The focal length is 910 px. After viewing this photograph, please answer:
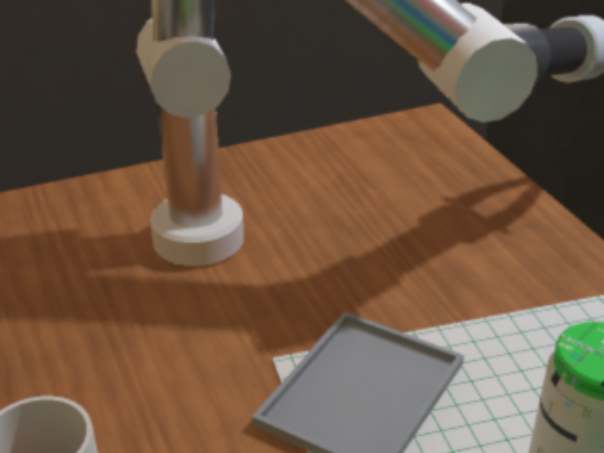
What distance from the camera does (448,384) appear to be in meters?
0.729

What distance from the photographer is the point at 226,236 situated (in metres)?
0.862

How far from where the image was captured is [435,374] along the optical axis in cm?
73.7

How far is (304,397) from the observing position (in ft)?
2.345

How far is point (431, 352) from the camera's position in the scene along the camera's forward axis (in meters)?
0.756

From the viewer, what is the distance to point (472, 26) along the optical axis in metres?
0.708

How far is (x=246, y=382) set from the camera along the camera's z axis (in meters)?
0.738

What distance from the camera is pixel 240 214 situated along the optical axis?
0.885 m

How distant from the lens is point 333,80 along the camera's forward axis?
2941 mm

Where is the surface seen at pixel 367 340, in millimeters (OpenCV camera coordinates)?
(55, 97, 772)
